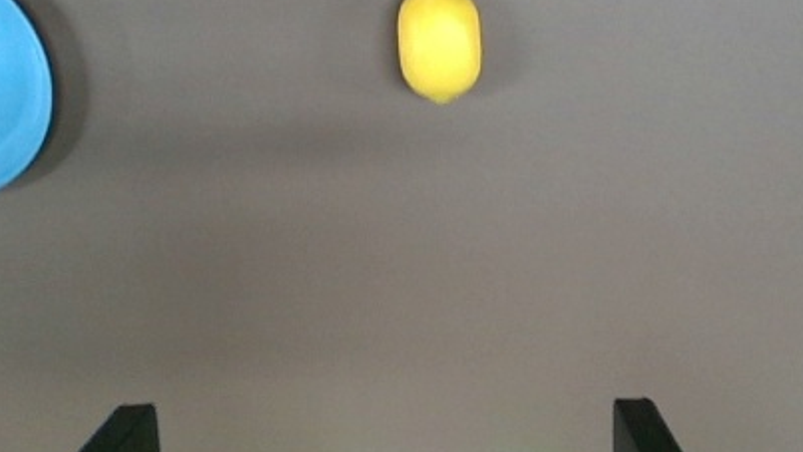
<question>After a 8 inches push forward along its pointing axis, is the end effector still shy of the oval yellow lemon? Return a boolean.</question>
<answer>True</answer>
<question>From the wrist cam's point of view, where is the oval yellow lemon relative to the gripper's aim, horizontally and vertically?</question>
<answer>0.6 inches to the right, then 2.9 inches up.</answer>
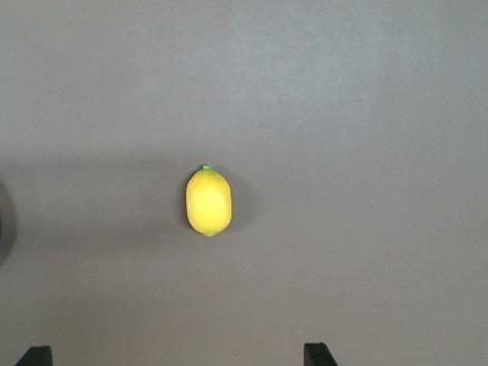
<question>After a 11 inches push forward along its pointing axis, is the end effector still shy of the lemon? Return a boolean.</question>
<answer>True</answer>
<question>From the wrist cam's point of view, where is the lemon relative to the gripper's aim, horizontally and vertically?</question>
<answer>0.6 inches to the right, then 0.6 inches up.</answer>
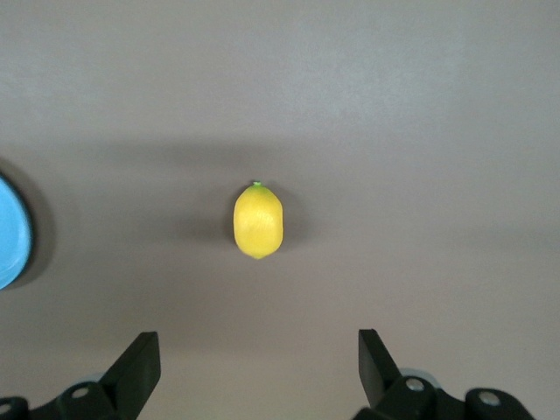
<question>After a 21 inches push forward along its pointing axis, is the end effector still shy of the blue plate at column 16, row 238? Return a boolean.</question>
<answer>False</answer>
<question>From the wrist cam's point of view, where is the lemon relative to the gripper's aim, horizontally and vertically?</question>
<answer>0.6 inches to the left, then 1.3 inches up.</answer>
